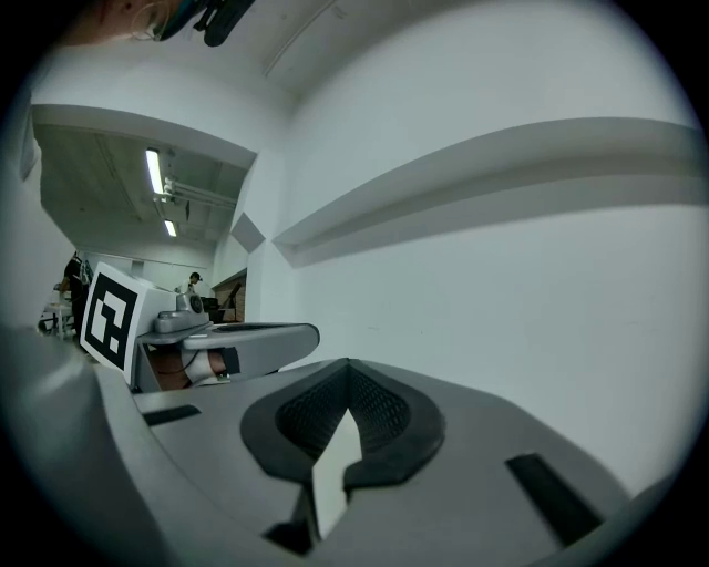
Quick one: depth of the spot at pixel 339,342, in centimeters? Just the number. 69
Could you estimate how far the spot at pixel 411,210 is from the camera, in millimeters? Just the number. 523
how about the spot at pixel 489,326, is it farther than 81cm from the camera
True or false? false
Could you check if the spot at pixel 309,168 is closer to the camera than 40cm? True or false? false
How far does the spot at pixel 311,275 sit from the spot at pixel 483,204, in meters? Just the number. 0.79
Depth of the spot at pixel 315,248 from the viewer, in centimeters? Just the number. 87
